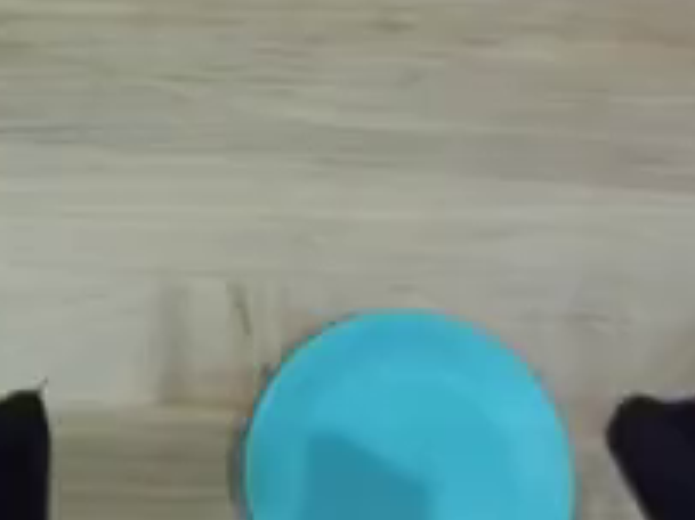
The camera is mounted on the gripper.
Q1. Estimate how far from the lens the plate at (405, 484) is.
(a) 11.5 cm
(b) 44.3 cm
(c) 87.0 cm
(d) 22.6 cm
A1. b

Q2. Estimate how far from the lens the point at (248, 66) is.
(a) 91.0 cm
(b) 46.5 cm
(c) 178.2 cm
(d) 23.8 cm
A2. b

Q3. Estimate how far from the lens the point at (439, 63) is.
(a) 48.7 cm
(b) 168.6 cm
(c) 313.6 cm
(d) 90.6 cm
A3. a

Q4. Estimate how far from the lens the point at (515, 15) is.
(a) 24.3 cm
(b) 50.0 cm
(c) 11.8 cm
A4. b

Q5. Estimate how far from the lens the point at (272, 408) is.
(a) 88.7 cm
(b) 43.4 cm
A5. b

